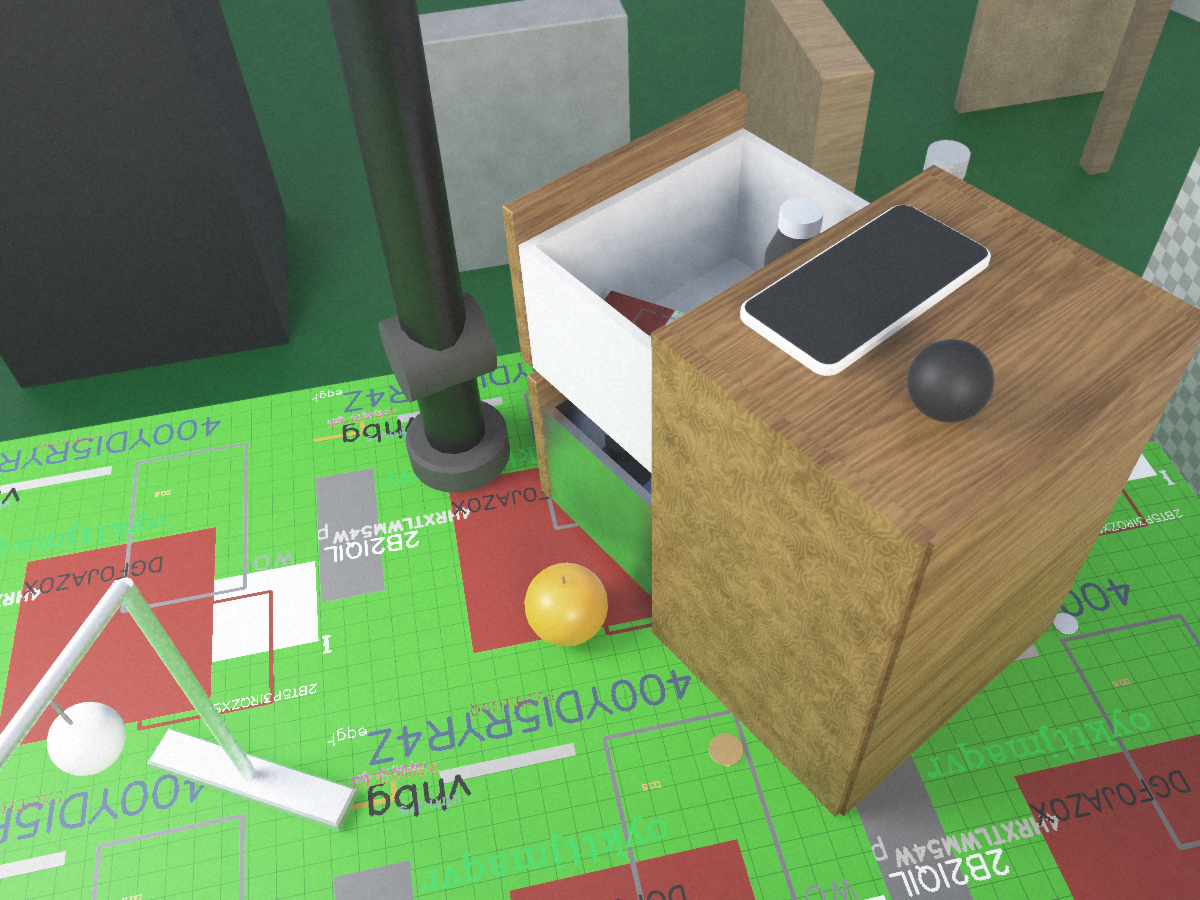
In camera coordinates, the coin @ (x=1065, y=623) has a depth of 0.858 meters.
Of the point at (x=488, y=291) and the phone @ (x=864, y=288), the one with the larger depth is the point at (x=488, y=291).
The ball @ (x=86, y=739) is at a depth of 0.582 meters.
